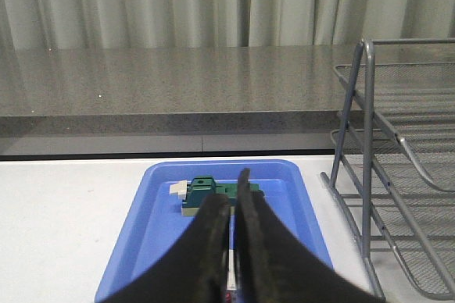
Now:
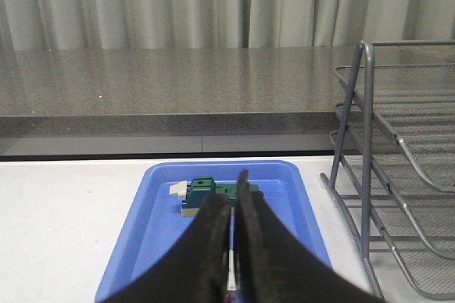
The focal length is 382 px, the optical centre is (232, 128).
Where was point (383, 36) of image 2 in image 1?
[383, 34]
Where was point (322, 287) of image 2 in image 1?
on the gripper
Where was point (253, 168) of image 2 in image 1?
[254, 167]
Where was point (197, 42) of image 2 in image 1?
[197, 41]
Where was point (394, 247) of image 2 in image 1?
[395, 247]
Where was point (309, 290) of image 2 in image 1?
on the gripper
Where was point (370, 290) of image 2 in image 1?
[371, 289]
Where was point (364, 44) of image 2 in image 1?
[365, 43]
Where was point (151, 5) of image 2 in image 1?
[151, 4]
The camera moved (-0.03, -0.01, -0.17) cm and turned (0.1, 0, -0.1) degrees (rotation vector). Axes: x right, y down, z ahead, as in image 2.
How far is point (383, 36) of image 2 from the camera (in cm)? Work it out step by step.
In image 1: (383, 34)
Lens distortion: small
Without the rotation = (383, 34) rotated by (-0.1, 0, 0.1) degrees = (383, 35)
Disparity in y = 35 - 36 = -1 px, too small to triangulate
Depth by eye ≈ 126.4 cm
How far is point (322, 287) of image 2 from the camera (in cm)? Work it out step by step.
In image 1: it moves with the camera, so can't triangulate
Depth by eye ≈ 6.7 cm
